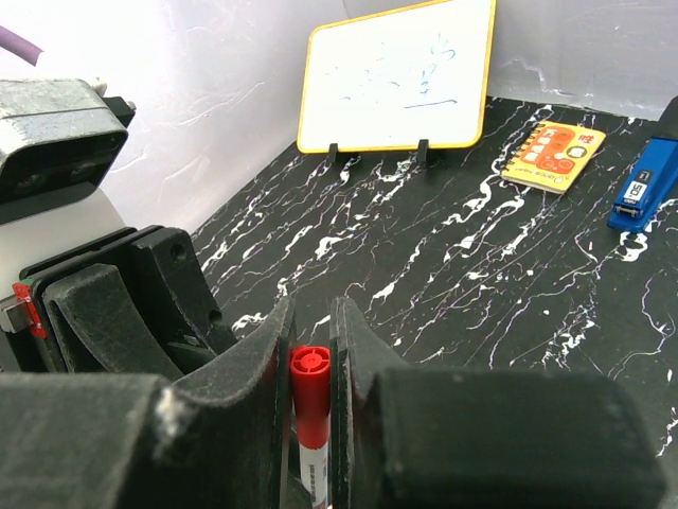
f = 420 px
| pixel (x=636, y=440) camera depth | 3.1cm. |
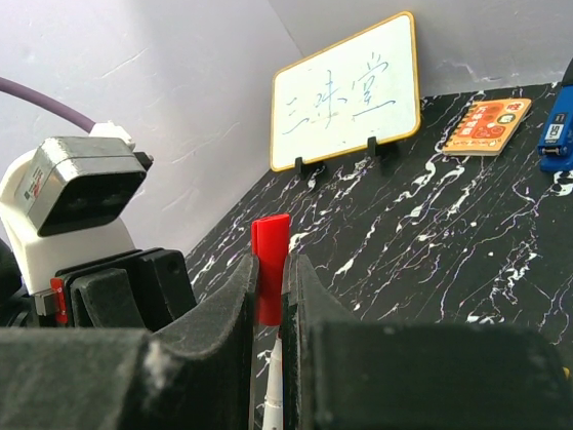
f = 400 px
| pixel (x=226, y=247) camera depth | 71.4cm. |
